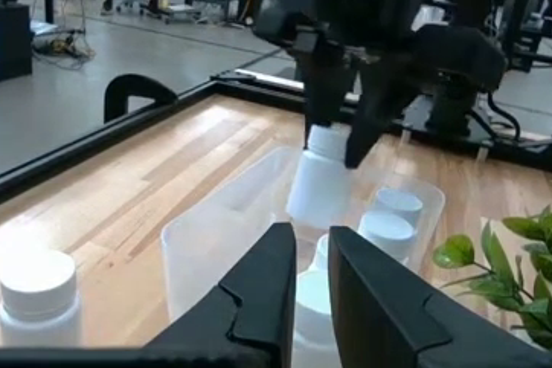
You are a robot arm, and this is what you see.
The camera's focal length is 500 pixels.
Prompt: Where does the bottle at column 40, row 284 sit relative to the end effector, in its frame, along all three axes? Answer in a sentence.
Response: Measured from the fingertips in the gripper frame, the bottle at column 40, row 284 lies 12.4 cm left, 8.1 cm down and 11.0 cm forward.

